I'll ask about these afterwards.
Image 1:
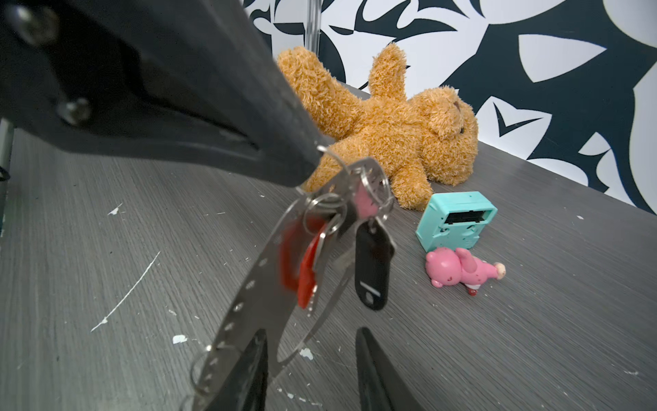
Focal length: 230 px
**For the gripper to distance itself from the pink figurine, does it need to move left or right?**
left

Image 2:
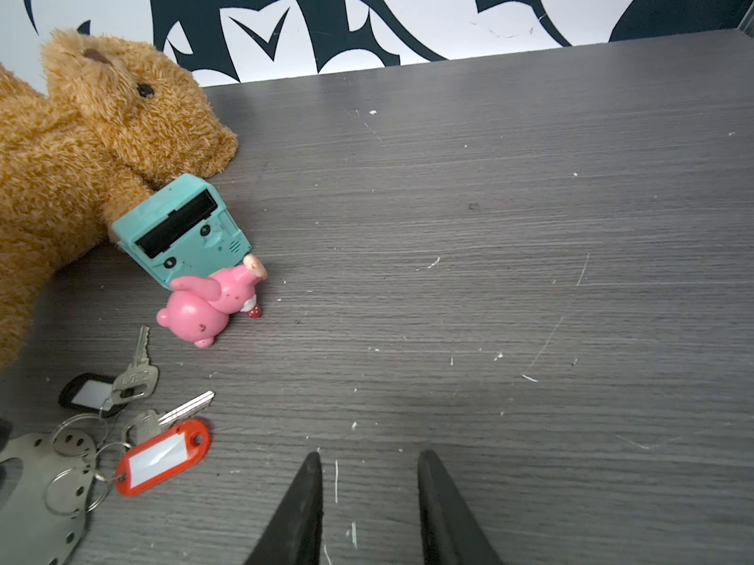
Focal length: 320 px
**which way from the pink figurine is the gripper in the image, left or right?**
right

